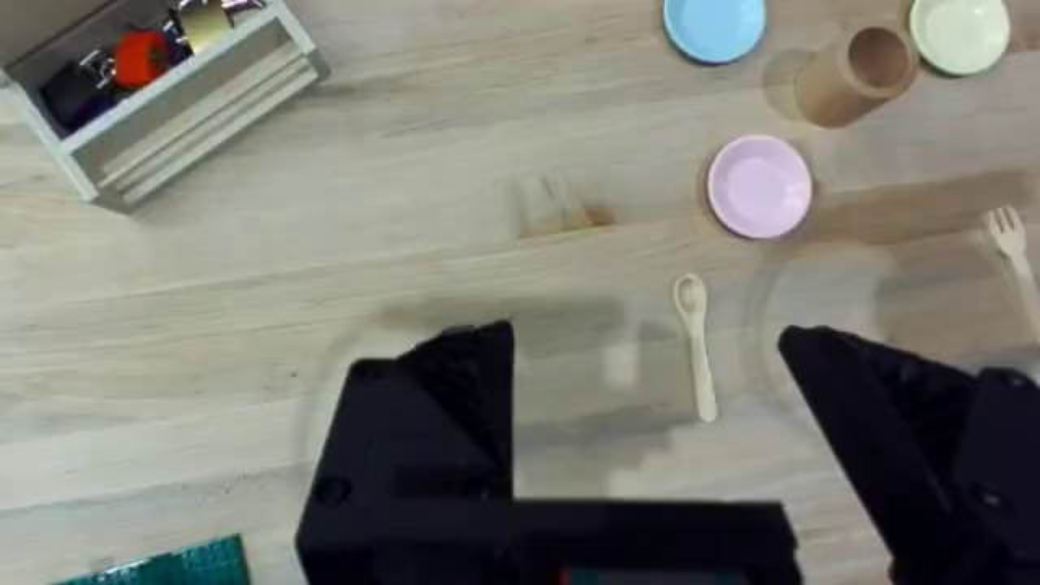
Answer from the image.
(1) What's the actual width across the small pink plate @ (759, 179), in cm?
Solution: Just about 7.9 cm.
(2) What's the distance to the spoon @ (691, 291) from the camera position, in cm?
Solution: 44.9 cm, roughly.
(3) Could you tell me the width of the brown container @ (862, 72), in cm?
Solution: I'd say 5.5 cm.
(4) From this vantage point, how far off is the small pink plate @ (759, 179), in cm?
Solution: Its depth is about 45.2 cm.
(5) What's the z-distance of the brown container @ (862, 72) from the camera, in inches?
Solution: I'd say 17.4 in.
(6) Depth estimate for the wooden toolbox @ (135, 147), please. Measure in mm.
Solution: Estimated at 430 mm.
